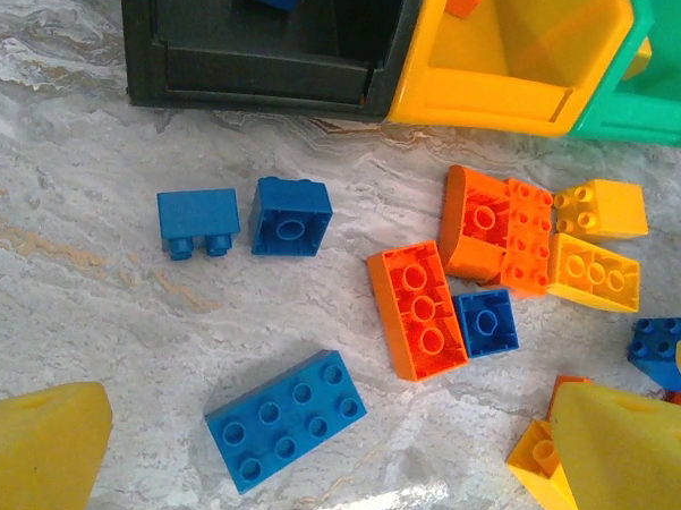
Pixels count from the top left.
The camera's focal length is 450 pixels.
Wiping the photo from its left edge toward its right edge, which gets reached sooner, the small blue brick at (485,319) or the small blue lego at (206,212)?
Answer: the small blue lego
If a gradient fades the image to black at its bottom edge, which of the small blue brick at (485,319) or the small blue lego at (206,212) would be dimmed more?
Answer: the small blue brick
Suppose the small blue brick at (485,319) gets carried past the small blue lego at (206,212) to its far side. Would it go left or right across the image?
Answer: left
